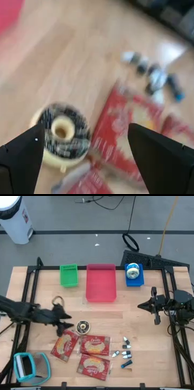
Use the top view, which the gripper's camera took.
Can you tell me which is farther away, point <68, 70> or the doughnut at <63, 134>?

Point <68, 70>.

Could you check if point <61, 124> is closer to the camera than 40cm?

Yes.

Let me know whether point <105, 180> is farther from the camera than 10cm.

Yes.

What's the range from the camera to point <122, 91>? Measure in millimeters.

About 325mm.

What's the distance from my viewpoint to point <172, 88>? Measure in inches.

About 16.9in.

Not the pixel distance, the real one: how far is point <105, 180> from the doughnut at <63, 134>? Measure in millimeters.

About 82mm.

